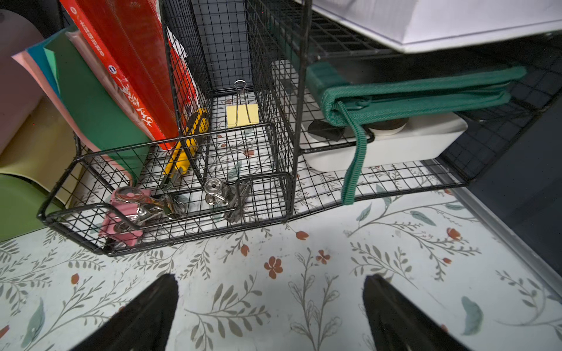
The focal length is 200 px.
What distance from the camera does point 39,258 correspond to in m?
0.191

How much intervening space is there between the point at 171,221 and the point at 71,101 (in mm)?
132

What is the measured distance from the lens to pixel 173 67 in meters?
0.283

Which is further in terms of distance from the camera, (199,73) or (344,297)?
(199,73)

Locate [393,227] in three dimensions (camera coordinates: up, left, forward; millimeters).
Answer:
(-53, -123, 201)

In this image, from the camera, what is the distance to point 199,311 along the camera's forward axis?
0.523 feet

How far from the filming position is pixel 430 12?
99mm

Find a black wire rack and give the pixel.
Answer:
(194,234)

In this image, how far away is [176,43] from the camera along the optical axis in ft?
0.968

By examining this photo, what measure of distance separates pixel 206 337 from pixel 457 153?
0.314 m

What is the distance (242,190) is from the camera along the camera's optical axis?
0.230m

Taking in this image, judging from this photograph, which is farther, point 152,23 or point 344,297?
point 152,23

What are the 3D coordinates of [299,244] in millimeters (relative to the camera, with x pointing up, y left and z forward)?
(-66, -26, 192)

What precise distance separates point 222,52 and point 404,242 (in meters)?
0.393

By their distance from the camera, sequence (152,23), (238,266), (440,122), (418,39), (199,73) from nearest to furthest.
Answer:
(418,39)
(238,266)
(440,122)
(152,23)
(199,73)

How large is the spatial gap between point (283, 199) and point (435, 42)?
17.2 centimetres

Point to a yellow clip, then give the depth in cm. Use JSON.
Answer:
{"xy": [242, 114], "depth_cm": 31.5}

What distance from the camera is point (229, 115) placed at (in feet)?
1.032

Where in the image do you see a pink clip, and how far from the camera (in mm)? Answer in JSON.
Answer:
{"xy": [122, 222], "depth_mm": 180}

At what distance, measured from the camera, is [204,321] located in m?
0.155
